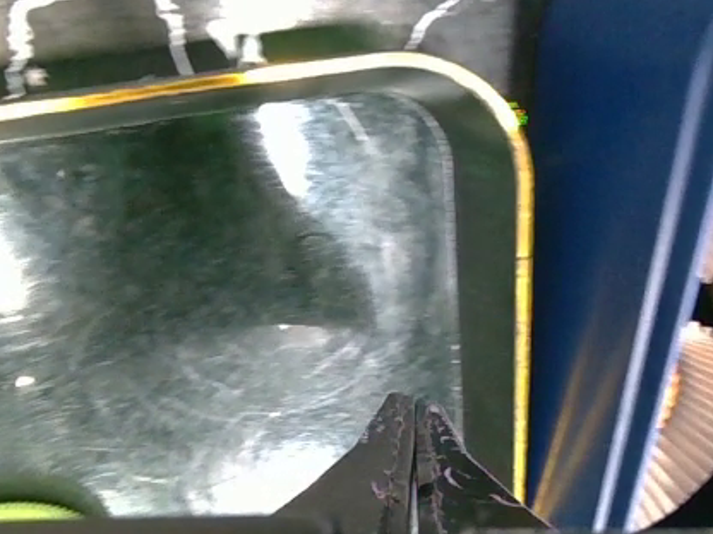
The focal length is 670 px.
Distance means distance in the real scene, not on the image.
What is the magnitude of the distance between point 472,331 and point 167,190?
83mm

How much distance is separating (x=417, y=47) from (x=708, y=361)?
129 mm

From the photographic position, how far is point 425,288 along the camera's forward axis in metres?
0.169

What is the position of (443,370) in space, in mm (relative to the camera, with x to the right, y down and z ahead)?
(24, 29, 181)

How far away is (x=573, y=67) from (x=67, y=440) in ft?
0.459

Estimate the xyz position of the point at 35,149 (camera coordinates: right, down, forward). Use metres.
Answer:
(-0.060, -0.022, 0.134)

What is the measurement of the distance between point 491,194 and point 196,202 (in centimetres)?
6.4

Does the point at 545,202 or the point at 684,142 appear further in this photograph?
the point at 545,202

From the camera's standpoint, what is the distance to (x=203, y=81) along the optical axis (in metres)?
0.117

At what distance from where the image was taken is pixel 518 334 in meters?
0.157

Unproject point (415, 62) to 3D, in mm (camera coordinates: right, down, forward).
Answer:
(11, -37, 125)

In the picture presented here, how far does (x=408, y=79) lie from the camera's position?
138 mm

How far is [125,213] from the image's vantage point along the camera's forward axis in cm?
14.2

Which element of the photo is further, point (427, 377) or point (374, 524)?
point (427, 377)

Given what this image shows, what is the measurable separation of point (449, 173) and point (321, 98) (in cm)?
3.5

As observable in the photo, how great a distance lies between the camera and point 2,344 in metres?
0.145

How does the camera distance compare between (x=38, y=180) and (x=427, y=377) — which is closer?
(x=38, y=180)

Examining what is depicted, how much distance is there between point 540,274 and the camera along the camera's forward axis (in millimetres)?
165

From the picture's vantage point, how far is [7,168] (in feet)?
0.437

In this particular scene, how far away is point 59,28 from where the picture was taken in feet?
0.419

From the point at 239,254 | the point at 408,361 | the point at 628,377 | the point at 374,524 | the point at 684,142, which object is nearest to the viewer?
the point at 374,524

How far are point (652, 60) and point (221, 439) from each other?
129 mm

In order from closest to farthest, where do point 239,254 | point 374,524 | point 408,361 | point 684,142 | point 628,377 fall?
point 374,524, point 684,142, point 628,377, point 239,254, point 408,361
